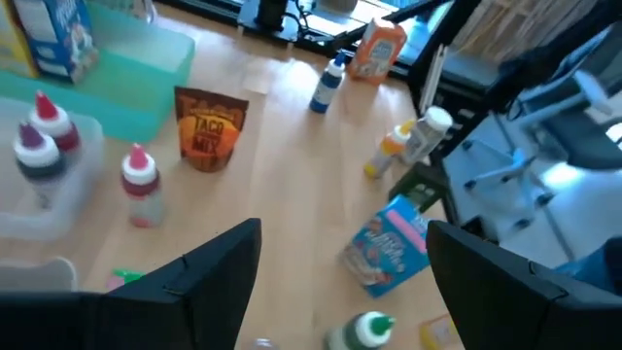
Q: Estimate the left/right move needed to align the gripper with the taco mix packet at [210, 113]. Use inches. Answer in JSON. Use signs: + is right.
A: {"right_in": -5.1}
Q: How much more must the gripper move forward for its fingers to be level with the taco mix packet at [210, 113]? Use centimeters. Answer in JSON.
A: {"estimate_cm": 26.7}
